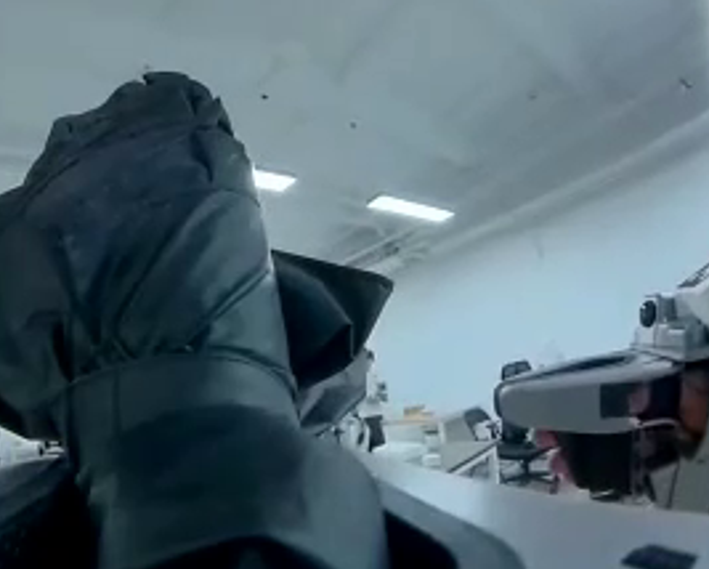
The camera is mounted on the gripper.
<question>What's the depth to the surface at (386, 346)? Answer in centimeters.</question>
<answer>670.3 cm</answer>
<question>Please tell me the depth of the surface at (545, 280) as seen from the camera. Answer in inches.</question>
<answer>216.1 in</answer>
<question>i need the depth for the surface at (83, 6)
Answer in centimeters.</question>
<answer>181.2 cm</answer>
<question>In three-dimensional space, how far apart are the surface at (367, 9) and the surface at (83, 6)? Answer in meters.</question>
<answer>2.030 m</answer>
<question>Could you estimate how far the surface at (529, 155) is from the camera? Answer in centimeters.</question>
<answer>523.7 cm</answer>
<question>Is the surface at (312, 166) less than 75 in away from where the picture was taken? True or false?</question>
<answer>false</answer>
